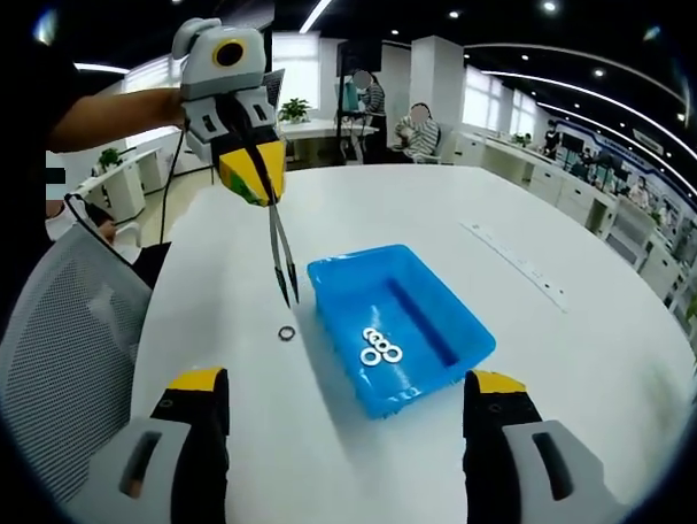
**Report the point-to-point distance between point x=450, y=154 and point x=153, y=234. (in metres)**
4.27m.

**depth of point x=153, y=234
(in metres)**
1.85m.

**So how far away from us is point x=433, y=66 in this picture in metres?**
2.82m.

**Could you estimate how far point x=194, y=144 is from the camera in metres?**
0.14m.

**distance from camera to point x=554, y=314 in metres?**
0.26m.

